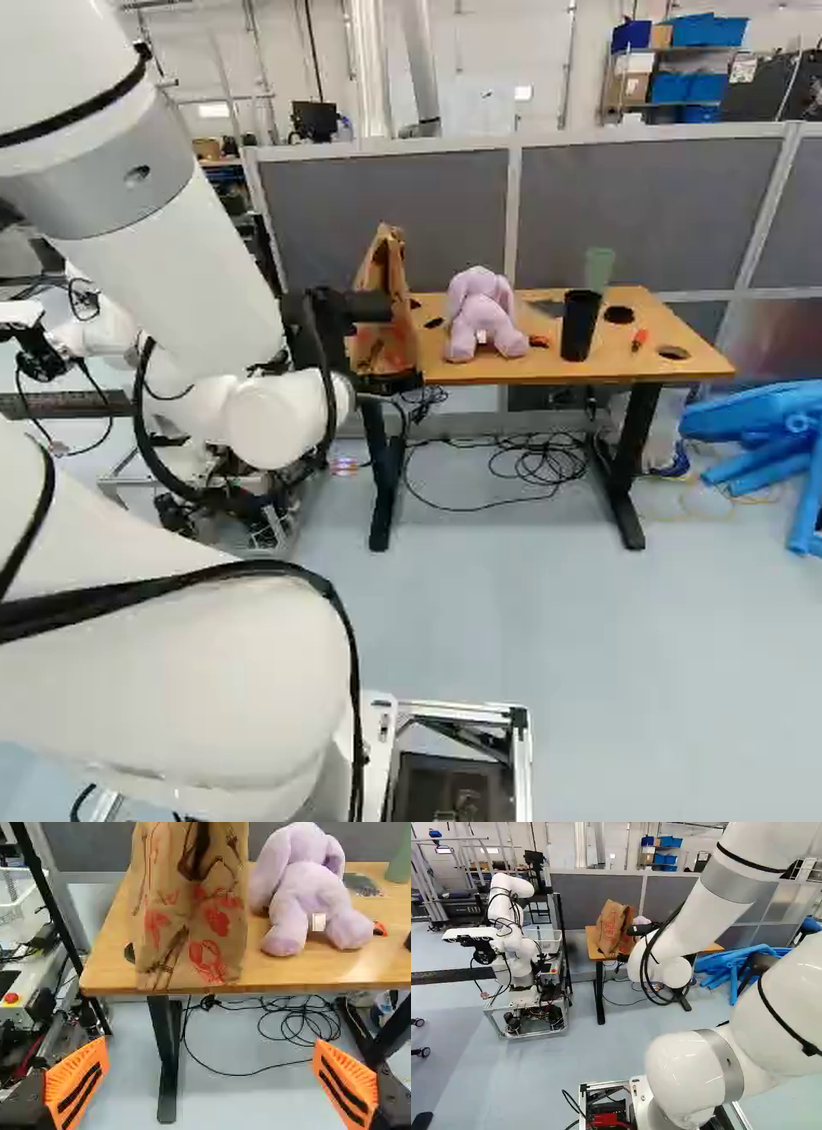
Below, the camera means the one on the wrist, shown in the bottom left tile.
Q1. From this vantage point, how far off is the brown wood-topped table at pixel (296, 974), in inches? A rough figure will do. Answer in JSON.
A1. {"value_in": 19}

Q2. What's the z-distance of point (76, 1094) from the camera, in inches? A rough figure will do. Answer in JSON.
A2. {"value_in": 5}

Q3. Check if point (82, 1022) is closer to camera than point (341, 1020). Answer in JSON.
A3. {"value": true}

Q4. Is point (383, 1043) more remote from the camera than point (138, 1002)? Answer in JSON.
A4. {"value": false}

